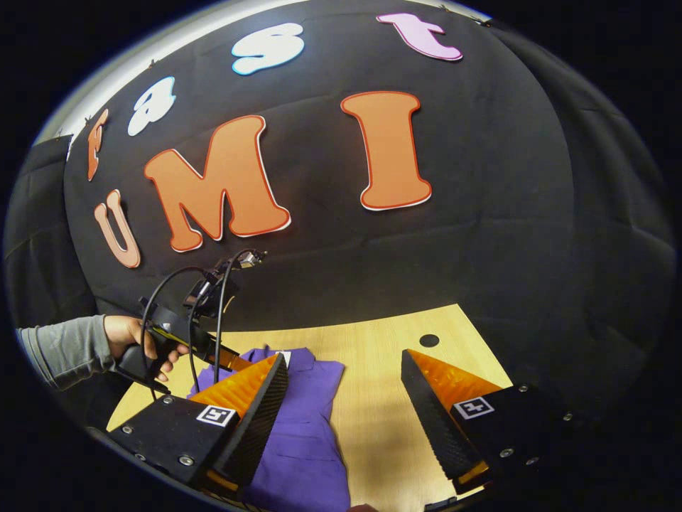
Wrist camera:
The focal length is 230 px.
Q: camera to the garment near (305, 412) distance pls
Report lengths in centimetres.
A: 36.3 centimetres
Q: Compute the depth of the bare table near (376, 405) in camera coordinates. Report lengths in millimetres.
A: 366 millimetres
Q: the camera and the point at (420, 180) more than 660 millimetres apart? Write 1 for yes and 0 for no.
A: 0
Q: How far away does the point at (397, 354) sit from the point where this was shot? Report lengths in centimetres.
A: 51.6 centimetres
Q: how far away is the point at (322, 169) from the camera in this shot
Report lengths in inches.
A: 16.9 inches
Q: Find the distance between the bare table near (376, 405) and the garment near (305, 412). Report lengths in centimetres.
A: 14.8 centimetres
